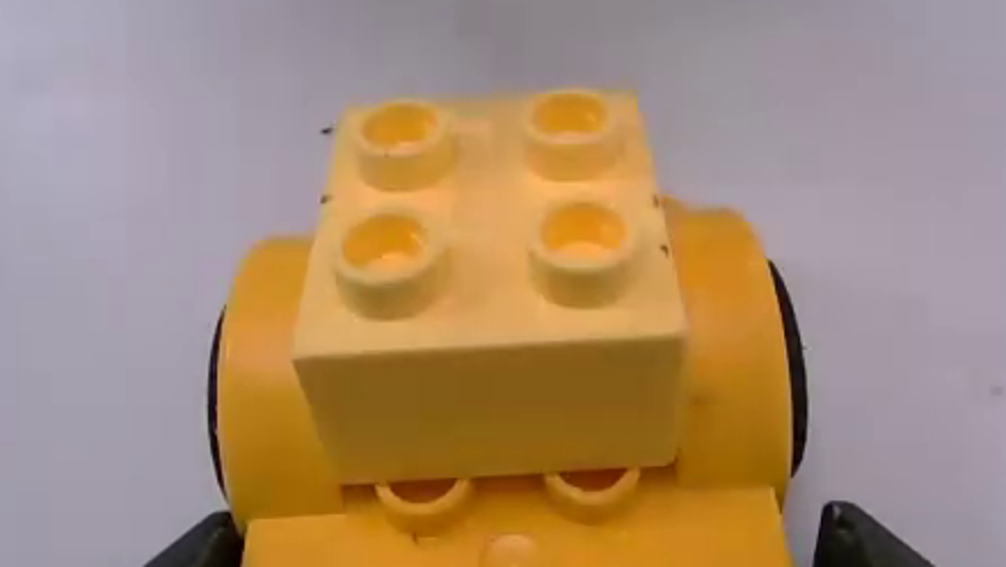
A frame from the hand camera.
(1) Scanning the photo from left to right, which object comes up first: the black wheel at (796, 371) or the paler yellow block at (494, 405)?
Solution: the paler yellow block
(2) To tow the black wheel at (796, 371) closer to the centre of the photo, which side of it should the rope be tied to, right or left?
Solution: left
